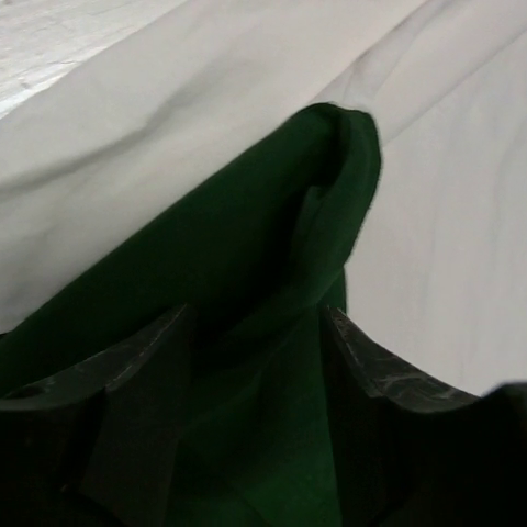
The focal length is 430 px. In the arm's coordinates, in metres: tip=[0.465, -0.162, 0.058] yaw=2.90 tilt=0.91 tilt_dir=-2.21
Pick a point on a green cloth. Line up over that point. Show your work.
Green cloth: at (251, 249)
Where the gripper would land: (232, 306)
Error right in the picture ≈ 0.008 m
Error up in the picture ≈ 0.023 m
Picture right, in the arm's axes = (cos(yaw), sin(yaw)) = (cos(2.90), sin(2.90)) = (-0.971, 0.239)
Picture up, in the arm's axes = (-sin(yaw), cos(yaw)) = (-0.239, -0.971)
Move = error right · picture right + error up · picture up = 0.008 · (-0.971, 0.239) + 0.023 · (-0.239, -0.971) = (-0.013, -0.020) m
New position = tip + move = (0.465, -0.162) + (-0.013, -0.020) = (0.452, -0.182) m
Length of the move = √((-0.013)² + (-0.020)²) = 0.024 m
Lined up already (within 0.02 m)? 0.024 ≥ 0.02, so no
